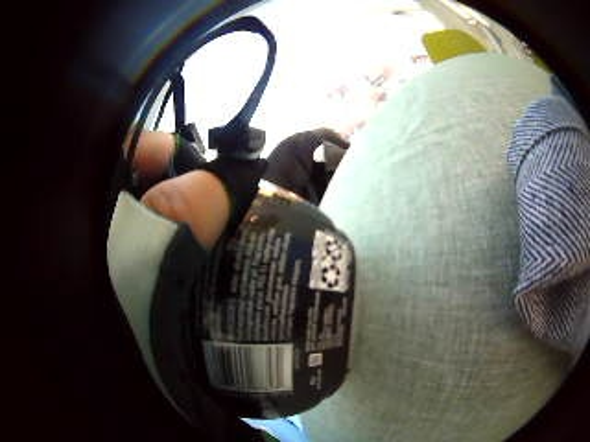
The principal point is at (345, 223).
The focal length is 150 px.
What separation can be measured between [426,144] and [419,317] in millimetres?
137

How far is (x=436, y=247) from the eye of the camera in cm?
7.8

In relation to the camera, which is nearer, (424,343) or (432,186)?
(424,343)

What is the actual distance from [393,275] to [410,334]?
0.131 feet

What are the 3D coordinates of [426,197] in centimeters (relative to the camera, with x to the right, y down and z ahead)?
(5.7, -1.8, 9.7)

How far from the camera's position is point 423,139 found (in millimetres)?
119

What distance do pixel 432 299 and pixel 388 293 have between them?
0.030 meters

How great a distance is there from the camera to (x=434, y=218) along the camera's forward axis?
87mm

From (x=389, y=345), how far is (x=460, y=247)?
0.070m

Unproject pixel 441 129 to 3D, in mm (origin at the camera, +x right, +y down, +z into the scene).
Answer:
(90, -88, 105)

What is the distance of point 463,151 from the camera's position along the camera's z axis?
0.273ft

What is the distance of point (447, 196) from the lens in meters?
0.085

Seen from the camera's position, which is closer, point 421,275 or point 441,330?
point 441,330

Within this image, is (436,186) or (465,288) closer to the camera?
(465,288)

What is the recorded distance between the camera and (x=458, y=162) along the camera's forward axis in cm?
8.5

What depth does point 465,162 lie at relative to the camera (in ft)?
0.262

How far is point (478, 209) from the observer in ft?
0.213

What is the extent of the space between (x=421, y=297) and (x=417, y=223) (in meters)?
0.048

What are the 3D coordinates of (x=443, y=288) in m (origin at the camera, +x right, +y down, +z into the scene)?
(0.052, 0.035, 0.065)

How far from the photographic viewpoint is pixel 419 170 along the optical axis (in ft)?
0.364

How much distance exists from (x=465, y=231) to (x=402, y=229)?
0.145ft
